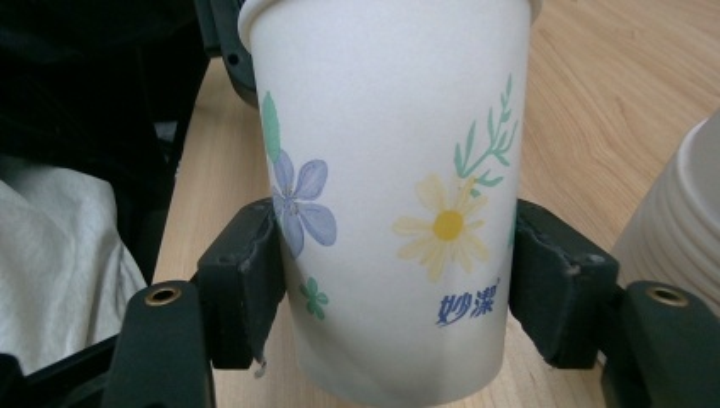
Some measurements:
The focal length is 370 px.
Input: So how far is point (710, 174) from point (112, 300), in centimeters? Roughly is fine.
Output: My estimate is 31 centimeters.
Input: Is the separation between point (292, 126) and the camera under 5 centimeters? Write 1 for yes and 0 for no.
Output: 0
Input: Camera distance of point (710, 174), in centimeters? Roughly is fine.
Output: 10 centimeters.
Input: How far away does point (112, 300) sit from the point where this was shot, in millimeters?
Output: Approximately 245 millimeters.
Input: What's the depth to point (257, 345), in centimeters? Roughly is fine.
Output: 7 centimeters or so.
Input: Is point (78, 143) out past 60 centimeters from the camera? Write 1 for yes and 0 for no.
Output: 0
